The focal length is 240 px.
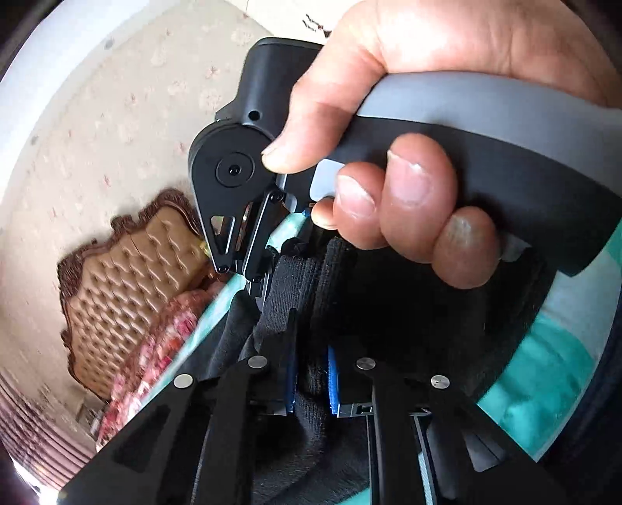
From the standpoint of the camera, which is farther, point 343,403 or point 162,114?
point 162,114

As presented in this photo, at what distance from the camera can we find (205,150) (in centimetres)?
9.9

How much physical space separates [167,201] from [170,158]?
1.014ft

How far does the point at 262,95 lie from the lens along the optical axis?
88 millimetres

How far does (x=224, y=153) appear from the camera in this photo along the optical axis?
10.3 cm

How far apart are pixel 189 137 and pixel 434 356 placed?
1.767 m

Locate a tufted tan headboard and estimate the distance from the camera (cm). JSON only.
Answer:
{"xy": [132, 272], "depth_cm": 133.6}

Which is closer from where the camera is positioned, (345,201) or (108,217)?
(345,201)

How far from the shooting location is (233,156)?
106 millimetres

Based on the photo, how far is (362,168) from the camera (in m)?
0.069

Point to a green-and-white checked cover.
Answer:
[556, 361]

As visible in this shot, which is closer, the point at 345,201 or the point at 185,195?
the point at 345,201

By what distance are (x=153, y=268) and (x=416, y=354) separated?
5.588ft

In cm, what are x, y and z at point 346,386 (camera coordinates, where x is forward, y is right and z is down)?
(6.9, 1.1, 4.1)

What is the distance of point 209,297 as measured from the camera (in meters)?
1.236

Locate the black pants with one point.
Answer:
(412, 311)

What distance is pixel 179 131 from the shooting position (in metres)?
1.306

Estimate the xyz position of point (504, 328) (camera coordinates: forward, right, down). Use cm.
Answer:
(8.8, 9.4, 3.4)

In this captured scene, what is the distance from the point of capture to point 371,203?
2.68 inches

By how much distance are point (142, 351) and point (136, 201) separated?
1005 millimetres
